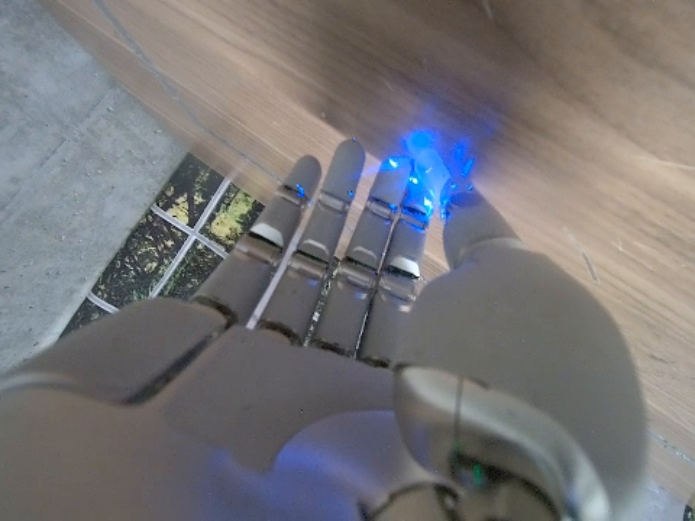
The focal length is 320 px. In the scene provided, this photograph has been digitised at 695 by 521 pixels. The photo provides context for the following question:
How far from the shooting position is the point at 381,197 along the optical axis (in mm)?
133

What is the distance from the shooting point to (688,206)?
0.083 metres

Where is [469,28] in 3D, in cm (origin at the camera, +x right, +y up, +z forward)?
(3.4, 5.8, 8.7)

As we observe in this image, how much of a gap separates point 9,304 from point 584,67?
81.0 cm

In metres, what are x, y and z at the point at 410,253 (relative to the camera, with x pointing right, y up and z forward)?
(0.026, 0.002, 0.128)

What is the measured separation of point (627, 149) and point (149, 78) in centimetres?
43.6

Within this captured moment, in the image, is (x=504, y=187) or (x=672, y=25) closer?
(x=672, y=25)

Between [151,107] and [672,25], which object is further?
[151,107]

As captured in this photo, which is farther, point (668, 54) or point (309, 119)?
point (309, 119)

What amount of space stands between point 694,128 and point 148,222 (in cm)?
79.3

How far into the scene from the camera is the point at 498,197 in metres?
0.138

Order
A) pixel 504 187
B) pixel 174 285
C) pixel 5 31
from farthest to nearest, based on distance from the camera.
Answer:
1. pixel 174 285
2. pixel 5 31
3. pixel 504 187

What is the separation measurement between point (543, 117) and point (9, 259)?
74.3cm

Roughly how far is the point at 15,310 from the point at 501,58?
0.804 m

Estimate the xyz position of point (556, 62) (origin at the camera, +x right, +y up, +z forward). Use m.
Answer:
(0.053, 0.046, 0.078)

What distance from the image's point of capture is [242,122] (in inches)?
11.45

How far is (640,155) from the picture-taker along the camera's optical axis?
0.081 m

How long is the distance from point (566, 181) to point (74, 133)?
66.4 cm

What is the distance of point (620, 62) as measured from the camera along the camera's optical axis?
68mm

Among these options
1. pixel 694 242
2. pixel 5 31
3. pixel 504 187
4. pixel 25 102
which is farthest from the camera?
pixel 25 102

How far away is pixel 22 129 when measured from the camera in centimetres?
48.7

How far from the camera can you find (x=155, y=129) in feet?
2.092

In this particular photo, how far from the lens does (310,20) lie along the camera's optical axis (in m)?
0.128
